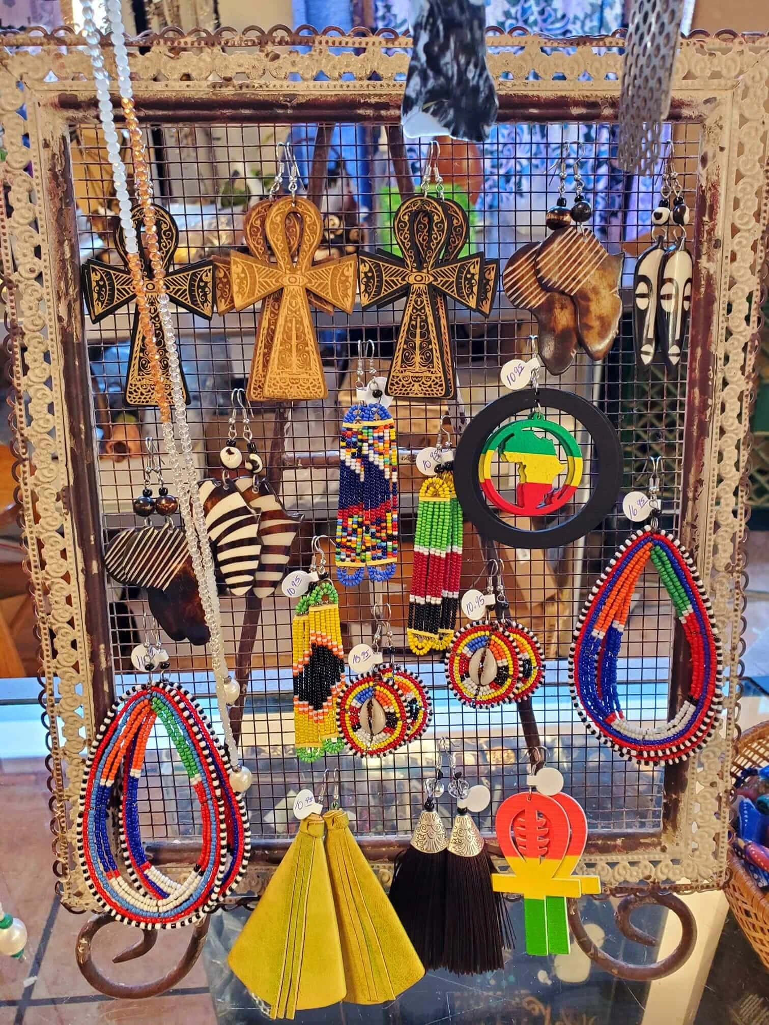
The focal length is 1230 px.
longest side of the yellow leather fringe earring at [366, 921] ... 99 mm
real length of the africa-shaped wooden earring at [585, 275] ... 78 mm
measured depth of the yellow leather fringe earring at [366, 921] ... 516 mm
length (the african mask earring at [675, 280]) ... 83 mm
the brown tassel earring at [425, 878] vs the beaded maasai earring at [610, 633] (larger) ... The beaded maasai earring
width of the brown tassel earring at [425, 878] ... 22 mm
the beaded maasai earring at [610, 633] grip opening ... 62 mm
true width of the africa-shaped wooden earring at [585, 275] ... 33 mm
